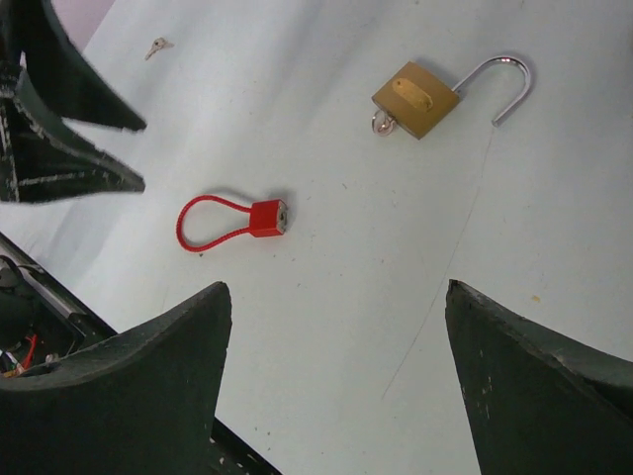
Please report the distance between the lens and the surface at (410,235). (Unit: m)
Answer: around 0.361 meters
By how much does the camera's distance to the surface at (76,236) exceed its distance to the surface at (25,22), in m?
Answer: around 0.288 meters
What's the distance from my viewpoint to the key-shaped scrap near (157,47), in m?
Answer: around 0.610 meters
Of the surface at (280,363) and the surface at (25,324), which sits deeper in the scene?
Answer: the surface at (25,324)
Measured from the camera, is the surface at (552,420) farther than the surface at (189,361)? Yes or no?
Answer: no
